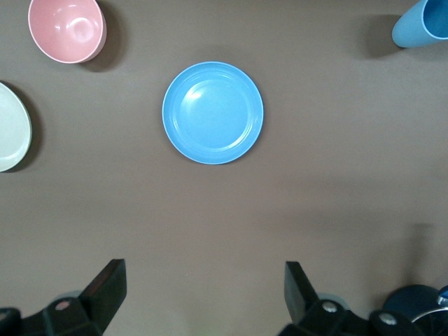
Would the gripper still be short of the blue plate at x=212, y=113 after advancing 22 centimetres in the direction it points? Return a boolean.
True
